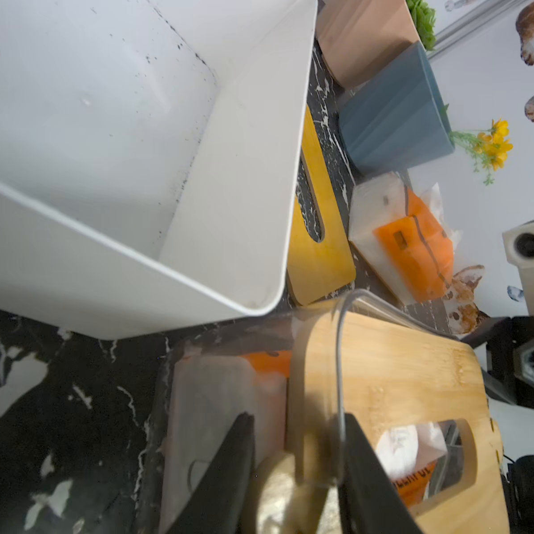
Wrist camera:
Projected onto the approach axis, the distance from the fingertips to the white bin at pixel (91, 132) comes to 95mm.
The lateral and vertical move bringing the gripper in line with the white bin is 101mm to the left and 75mm up.
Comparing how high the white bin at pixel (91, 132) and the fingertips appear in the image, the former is higher.
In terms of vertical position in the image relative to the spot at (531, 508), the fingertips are further up.
